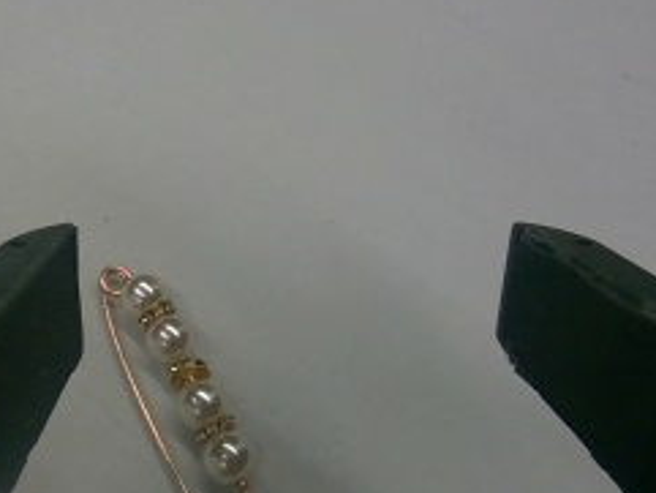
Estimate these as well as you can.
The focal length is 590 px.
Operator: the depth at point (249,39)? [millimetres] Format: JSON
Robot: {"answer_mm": 207}
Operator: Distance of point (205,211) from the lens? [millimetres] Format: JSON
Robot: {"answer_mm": 168}
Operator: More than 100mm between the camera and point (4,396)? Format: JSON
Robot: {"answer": false}
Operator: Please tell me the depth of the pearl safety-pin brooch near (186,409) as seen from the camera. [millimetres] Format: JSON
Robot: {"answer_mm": 135}
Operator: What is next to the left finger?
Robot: A beaded pin is just to the right of the left finger.
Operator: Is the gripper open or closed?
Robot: It's open.
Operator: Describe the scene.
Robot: A copper-colored safety-pin brooch with white pearl-like beads and sparkly gold spacers lies on a plain, pale grey surface. It is partly cut off by the bottom edge of the photo. Two dark gripper fingers come in from the left and right sides.
